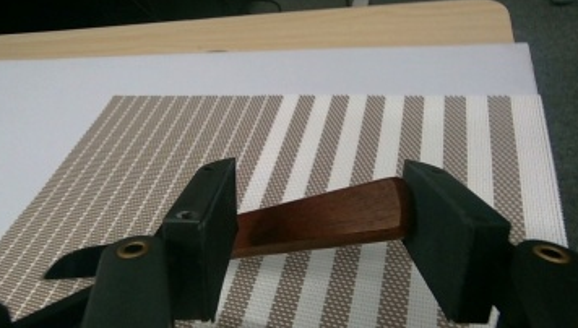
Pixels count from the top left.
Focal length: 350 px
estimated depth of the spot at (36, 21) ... 1259 millimeters
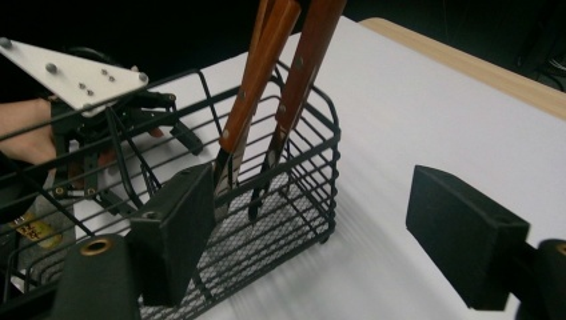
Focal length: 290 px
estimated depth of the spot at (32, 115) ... 257 millimeters
